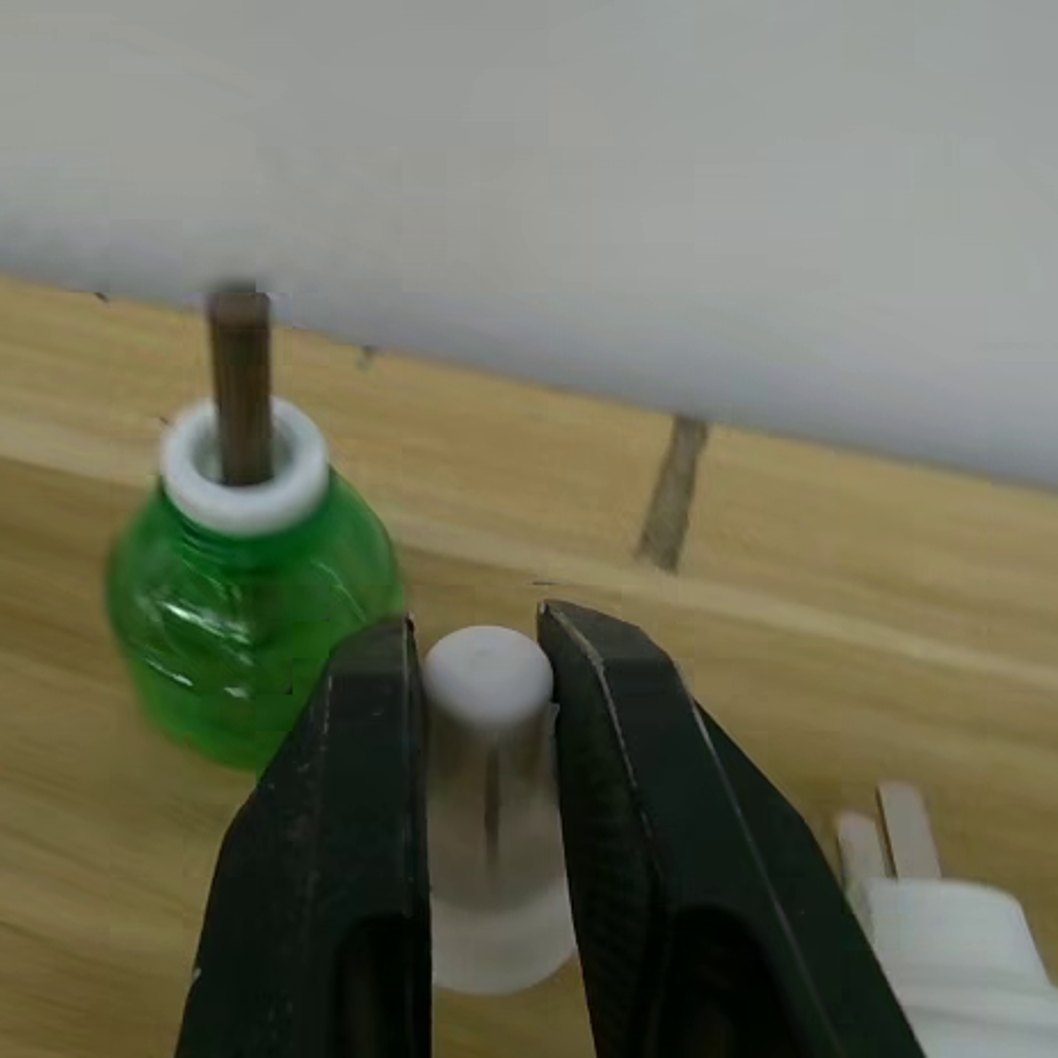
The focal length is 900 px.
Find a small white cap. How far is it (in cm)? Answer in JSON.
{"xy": [485, 672], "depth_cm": 8.8}
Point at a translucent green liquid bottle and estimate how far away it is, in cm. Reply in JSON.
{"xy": [215, 629], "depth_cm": 12.9}
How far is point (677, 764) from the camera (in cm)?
6.8
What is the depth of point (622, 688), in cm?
7.6
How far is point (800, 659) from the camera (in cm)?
18.0
